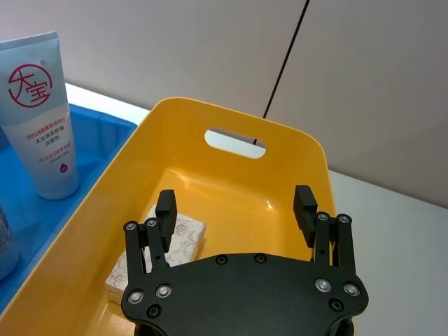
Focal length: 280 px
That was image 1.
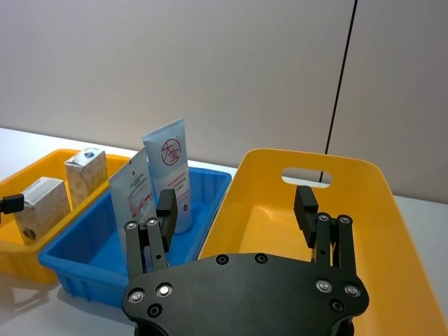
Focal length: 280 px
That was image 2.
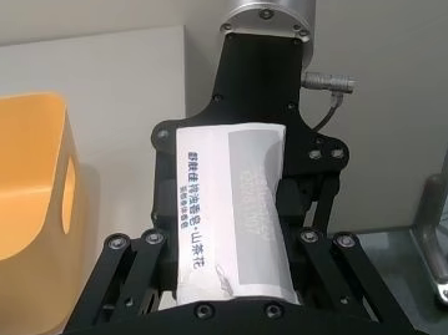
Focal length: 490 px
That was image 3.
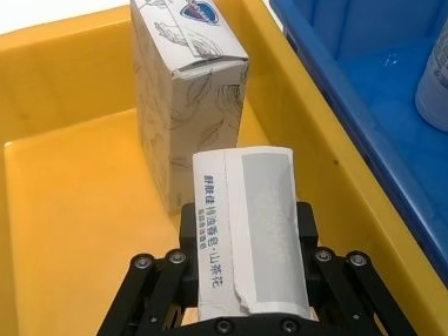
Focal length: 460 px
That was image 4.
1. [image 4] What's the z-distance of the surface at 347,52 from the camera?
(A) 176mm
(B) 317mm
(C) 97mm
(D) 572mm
B
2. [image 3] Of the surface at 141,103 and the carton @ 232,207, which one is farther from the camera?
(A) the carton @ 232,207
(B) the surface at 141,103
B
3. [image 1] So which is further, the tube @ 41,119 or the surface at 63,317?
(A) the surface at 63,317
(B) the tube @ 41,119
B
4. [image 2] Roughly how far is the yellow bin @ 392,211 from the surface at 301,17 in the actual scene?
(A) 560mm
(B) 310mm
B
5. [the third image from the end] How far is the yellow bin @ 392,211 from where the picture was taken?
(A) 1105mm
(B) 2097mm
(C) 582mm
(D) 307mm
D
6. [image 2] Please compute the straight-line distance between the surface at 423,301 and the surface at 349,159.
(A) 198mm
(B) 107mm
A
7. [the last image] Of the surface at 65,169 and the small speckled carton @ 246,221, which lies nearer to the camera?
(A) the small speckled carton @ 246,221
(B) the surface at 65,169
A
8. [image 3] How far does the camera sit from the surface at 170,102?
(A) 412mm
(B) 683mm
B
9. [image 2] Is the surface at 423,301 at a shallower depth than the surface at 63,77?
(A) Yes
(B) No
A
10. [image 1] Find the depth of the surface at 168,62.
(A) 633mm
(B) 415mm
B
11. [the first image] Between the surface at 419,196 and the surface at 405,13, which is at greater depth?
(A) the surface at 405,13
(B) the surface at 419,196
B
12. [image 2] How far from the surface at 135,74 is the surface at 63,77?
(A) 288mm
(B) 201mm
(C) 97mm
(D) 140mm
B
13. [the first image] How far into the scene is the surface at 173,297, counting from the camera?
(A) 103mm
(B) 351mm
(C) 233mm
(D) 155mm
A
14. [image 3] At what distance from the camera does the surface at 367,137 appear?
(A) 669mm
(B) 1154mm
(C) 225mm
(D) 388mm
B
